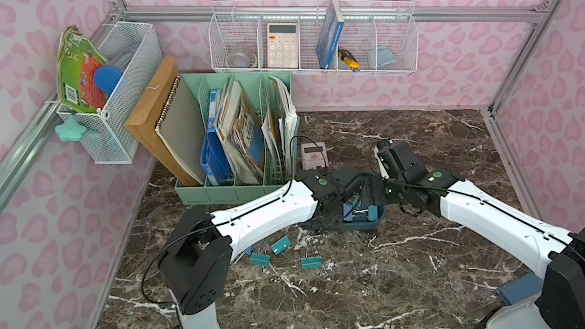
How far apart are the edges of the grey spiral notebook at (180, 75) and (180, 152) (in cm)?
22.4
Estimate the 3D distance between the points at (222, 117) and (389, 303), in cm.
61.3
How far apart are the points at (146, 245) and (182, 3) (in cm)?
67.7
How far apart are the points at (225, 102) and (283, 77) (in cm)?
17.8
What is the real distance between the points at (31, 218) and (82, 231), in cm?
16.3
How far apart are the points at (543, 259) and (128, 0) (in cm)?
110.9
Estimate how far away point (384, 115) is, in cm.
122.0
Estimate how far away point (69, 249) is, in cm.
78.5
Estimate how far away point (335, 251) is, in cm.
90.4
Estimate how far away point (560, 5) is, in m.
0.934
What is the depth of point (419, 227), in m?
0.943
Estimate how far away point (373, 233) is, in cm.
93.5
